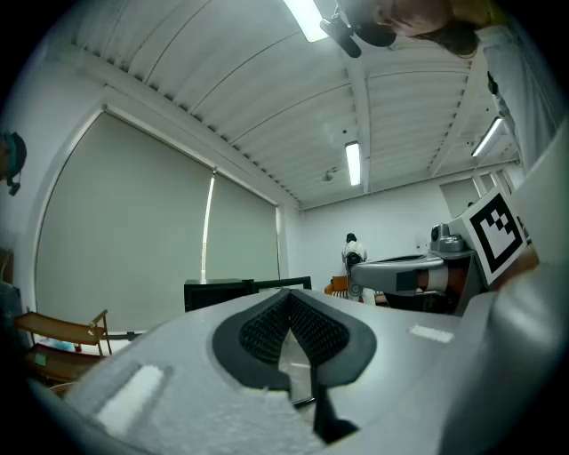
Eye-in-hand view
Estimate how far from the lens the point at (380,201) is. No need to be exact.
2.9 meters
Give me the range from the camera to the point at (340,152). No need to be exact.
2.0 meters
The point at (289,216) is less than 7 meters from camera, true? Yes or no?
yes
